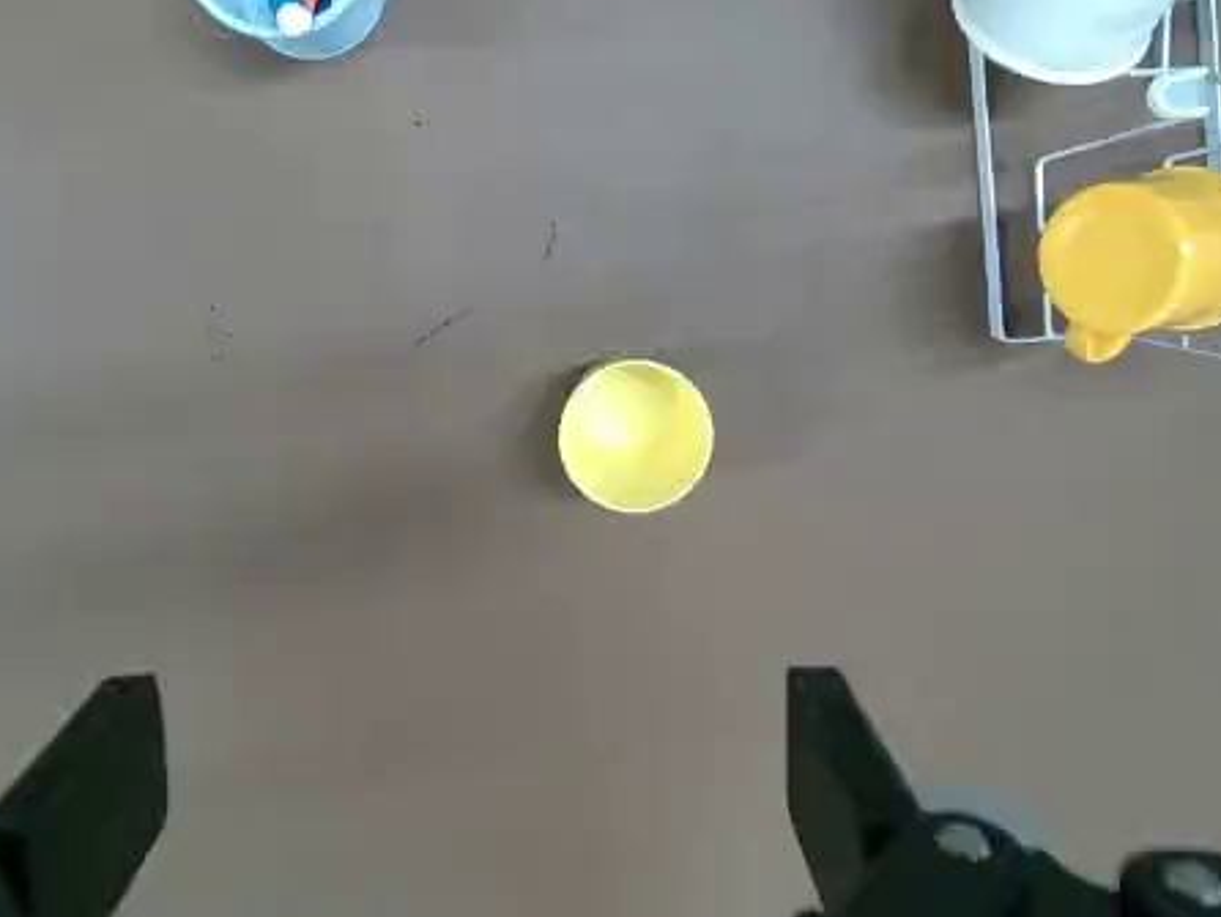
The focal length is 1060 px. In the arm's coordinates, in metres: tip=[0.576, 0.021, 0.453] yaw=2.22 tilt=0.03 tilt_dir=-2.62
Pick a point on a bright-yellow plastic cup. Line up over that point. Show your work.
Bright-yellow plastic cup: at (633, 428)
Spot straight below the gripper: (527, 342)
Error right in the picture ≈ 0.055 m
Error up in the picture ≈ -0.039 m
Picture right, in the arm's axes = (cos(yaw), sin(yaw)) = (cos(2.22), sin(2.22)) = (-0.605, 0.797)
Picture up, in the arm's axes = (-sin(yaw), cos(yaw)) = (-0.797, -0.605)
Move = error right · picture right + error up · picture up = 0.055 · (-0.605, 0.797) + (-0.039) · (-0.797, -0.605) = (-0.002, 0.067) m
Goal = tip + move = (0.576, 0.021) + (-0.002, 0.067) = (0.574, 0.088) m
Length of the move = √((-0.002)² + 0.067²) = 0.067 m
Lined up before the move (within 0.02 m)? 0.067 ≥ 0.02, so no
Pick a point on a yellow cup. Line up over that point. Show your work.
Yellow cup: at (1156, 250)
Spot straight below the gripper: (527, 342)
Error right in the picture ≈ 0.263 m
Error up in the picture ≈ 0.052 m
Picture right, in the arm's axes = (cos(yaw), sin(yaw)) = (cos(2.22), sin(2.22)) = (-0.605, 0.797)
Picture up, in the arm's axes = (-sin(yaw), cos(yaw)) = (-0.797, -0.605)
Move = error right · picture right + error up · picture up = 0.263 · (-0.605, 0.797) + 0.052 · (-0.797, -0.605) = (-0.201, 0.178) m
Goal = tip + move = (0.576, 0.021) + (-0.201, 0.178) = (0.375, 0.199) m
Length of the move = √((-0.201)² + 0.178²) = 0.268 m
Lined up before the move (within 0.02 m)? 0.268 ≥ 0.02, so no
